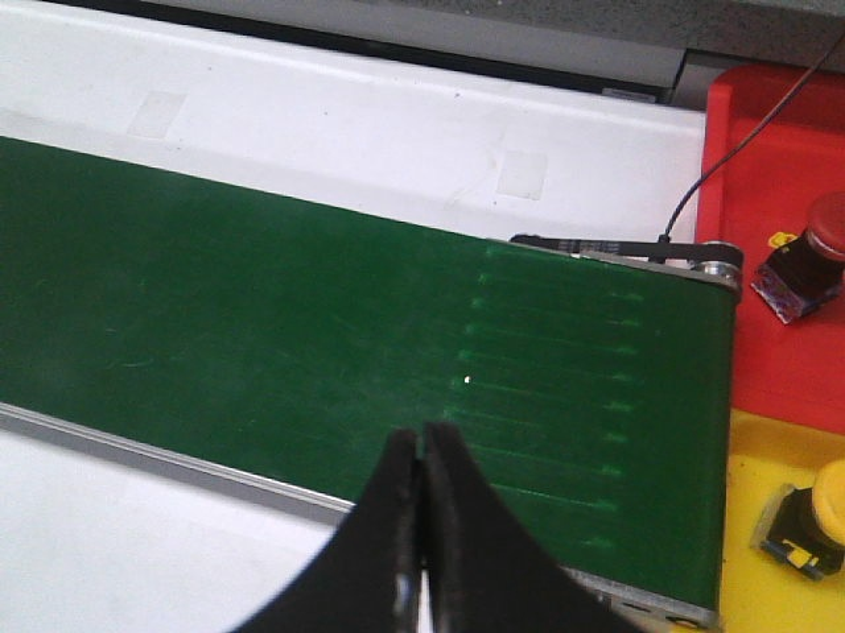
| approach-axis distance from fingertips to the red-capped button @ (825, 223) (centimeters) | 23 |
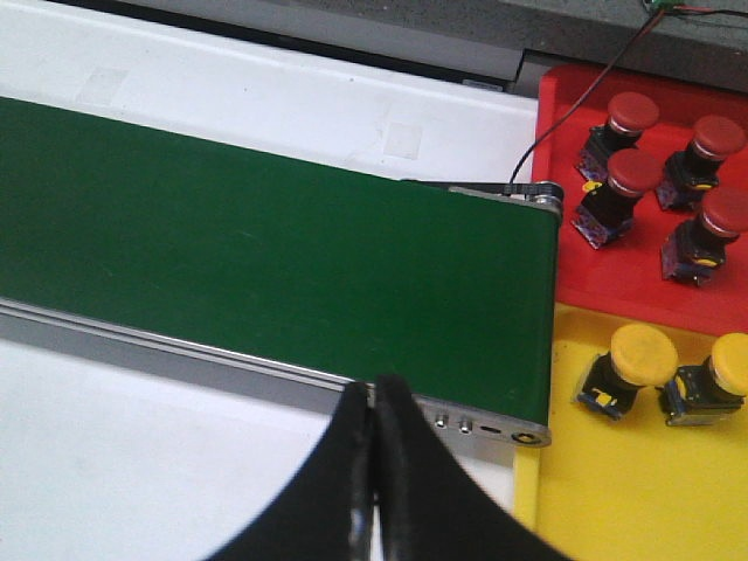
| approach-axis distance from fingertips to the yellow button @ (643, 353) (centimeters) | 19 |
